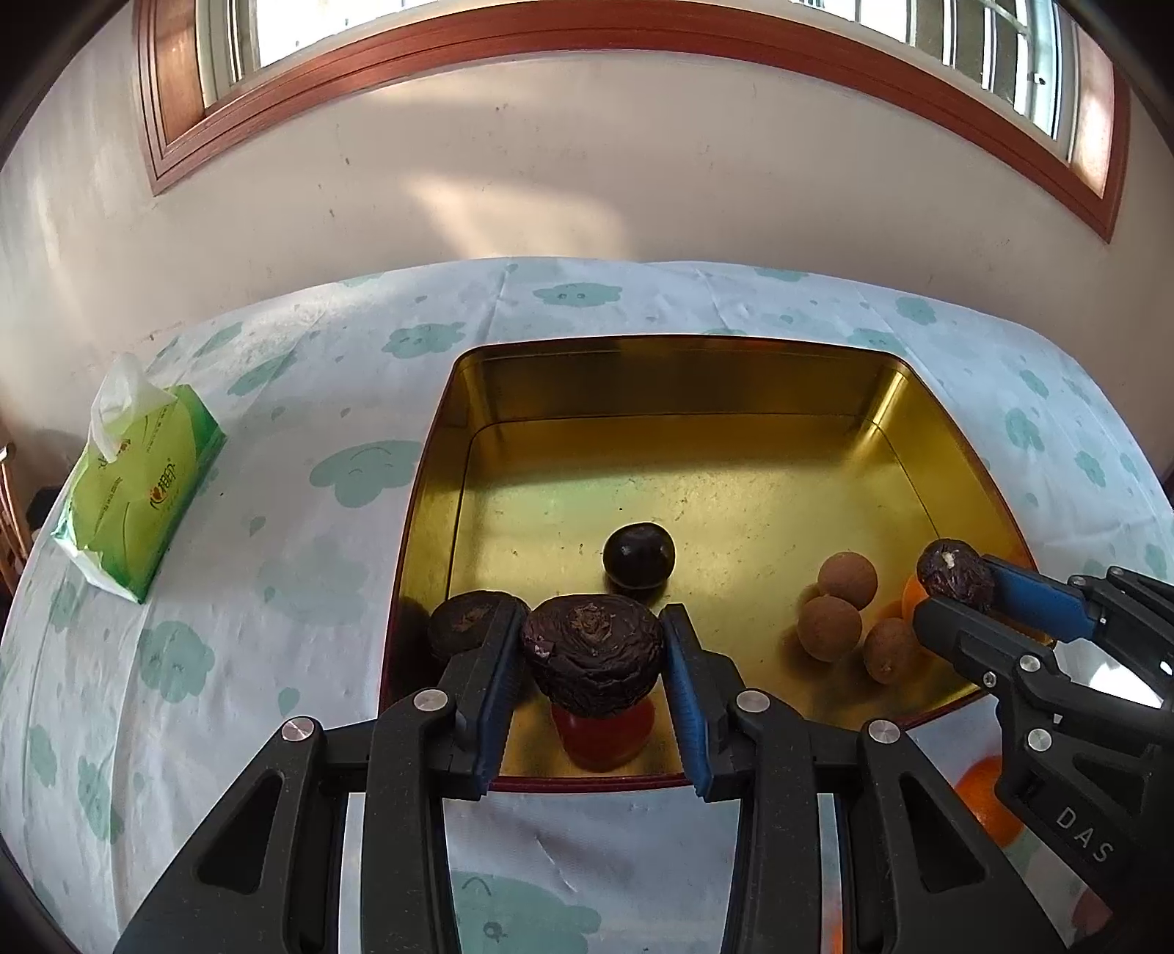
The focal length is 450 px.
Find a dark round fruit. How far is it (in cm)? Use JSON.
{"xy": [637, 555], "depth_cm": 16.1}
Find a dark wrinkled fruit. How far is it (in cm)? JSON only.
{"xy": [593, 650], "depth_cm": 9.9}
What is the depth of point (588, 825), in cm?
11.8
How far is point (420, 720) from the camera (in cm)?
7.0
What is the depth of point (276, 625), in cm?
16.1
